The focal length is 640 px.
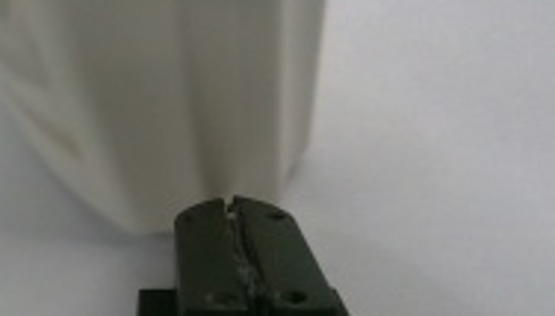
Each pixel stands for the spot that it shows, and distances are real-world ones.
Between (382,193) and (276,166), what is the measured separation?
1.02 inches

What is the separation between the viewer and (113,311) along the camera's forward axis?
11.3 cm

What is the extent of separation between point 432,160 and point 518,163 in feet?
0.053

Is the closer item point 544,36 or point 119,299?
point 119,299

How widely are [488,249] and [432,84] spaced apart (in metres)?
0.039

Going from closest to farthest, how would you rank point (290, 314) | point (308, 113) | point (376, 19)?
point (290, 314), point (308, 113), point (376, 19)

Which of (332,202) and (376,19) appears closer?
(332,202)

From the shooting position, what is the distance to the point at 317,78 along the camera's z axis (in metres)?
0.144

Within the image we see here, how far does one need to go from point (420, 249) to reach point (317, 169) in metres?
0.025

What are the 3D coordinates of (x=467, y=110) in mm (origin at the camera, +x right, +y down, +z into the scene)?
(38, -9, 141)

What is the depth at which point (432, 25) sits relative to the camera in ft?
0.506

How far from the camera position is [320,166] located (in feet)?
0.435

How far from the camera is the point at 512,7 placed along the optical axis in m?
0.157

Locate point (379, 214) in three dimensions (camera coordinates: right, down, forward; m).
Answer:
(0.019, 0.011, 0.127)

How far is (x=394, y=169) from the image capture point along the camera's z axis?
0.133 m

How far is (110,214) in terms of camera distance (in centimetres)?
12.2

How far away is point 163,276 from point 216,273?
39mm

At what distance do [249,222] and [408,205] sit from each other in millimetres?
47

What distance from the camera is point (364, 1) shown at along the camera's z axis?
15.8 centimetres

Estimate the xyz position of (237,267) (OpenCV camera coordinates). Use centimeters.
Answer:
(-0.5, 1.4, 8.2)

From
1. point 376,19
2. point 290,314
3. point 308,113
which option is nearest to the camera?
point 290,314

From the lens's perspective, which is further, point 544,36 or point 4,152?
point 544,36

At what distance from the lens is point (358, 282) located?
0.392 feet
